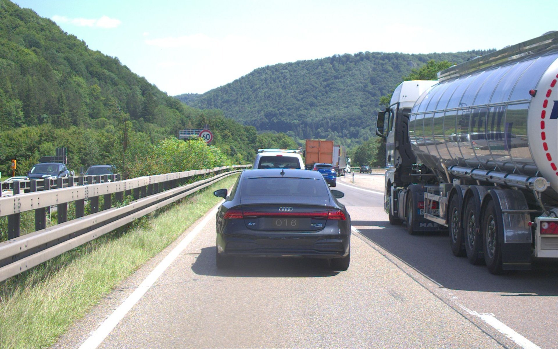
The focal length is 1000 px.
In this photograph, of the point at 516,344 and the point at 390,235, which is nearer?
the point at 516,344

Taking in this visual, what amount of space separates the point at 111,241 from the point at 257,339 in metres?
7.17

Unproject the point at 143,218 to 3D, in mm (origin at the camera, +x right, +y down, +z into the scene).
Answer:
(-2375, 840, 17653)

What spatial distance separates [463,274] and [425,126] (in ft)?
26.8

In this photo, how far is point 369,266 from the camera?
47.6 ft

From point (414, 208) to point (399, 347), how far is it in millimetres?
13887

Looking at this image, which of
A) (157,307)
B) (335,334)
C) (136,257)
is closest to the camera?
(335,334)

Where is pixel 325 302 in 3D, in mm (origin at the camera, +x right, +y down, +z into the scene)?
(521, 1415, 10817)

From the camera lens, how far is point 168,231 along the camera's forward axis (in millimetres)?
18585

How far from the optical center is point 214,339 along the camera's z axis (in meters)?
8.48

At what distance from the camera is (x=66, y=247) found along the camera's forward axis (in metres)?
11.2

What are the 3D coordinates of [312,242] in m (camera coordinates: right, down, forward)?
(0.46, 0.91, 12.75)

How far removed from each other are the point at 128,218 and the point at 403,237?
617 cm

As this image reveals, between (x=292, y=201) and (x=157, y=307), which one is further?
(x=292, y=201)

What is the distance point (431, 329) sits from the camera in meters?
9.17

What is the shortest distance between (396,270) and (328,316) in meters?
4.26

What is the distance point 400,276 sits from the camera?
13.2 metres

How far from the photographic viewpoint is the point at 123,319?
371 inches

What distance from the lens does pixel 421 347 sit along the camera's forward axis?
828cm

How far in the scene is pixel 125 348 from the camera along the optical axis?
26.2 ft

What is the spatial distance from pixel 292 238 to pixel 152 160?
17.2m

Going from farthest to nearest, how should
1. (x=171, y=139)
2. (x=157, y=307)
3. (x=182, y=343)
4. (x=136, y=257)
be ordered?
(x=171, y=139) → (x=136, y=257) → (x=157, y=307) → (x=182, y=343)
